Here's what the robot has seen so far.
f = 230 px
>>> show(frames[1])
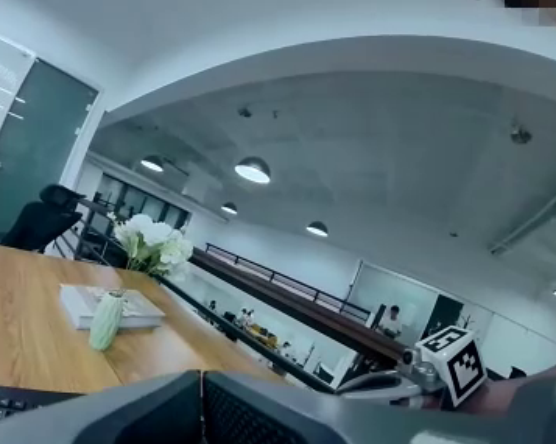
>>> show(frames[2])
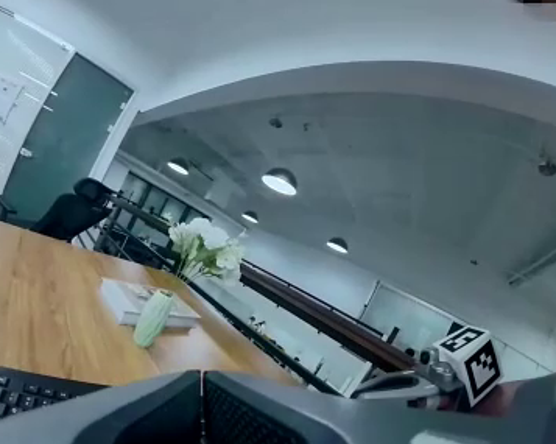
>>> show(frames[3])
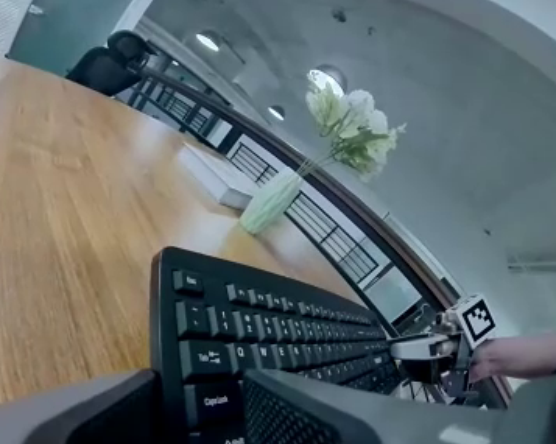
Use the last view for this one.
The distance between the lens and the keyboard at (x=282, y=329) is 14 cm.
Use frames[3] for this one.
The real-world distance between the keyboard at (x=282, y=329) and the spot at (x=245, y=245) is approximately 22 cm.
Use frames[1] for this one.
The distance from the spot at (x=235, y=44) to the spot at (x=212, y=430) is 193 cm.
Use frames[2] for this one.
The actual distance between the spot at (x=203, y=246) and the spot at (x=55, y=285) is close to 38 cm.
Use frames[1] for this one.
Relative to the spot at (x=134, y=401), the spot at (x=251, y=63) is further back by 132 cm.
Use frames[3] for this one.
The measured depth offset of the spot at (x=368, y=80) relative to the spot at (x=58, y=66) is 218 cm.
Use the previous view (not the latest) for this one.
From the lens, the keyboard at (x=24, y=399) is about 11 cm away.
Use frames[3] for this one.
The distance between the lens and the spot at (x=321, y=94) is 40 cm.
